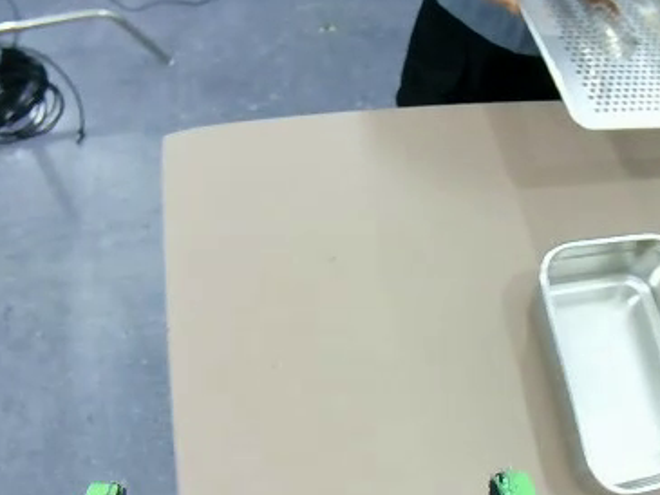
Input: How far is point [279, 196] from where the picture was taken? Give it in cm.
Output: roughly 53.5cm
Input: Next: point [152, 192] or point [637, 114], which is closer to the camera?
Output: point [637, 114]
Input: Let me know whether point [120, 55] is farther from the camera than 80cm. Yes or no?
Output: yes
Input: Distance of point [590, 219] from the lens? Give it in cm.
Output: roughly 53.4cm
